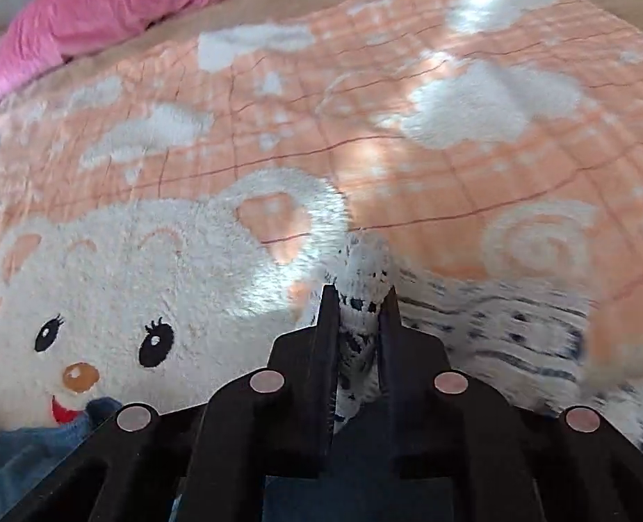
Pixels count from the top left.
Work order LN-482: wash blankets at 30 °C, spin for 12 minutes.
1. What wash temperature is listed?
The listed wash temperature is 30 °C.
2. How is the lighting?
Soft, with some brighter patches
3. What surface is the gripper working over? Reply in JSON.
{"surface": "fuzzy patterned blanket"}
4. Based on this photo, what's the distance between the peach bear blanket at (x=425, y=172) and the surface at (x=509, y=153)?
Between the peach bear blanket at (x=425, y=172) and the surface at (x=509, y=153), the distance is 5.8 cm.
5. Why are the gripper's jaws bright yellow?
The gripper's jaws are black, not yellow.
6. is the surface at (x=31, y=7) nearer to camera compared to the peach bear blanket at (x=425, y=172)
No
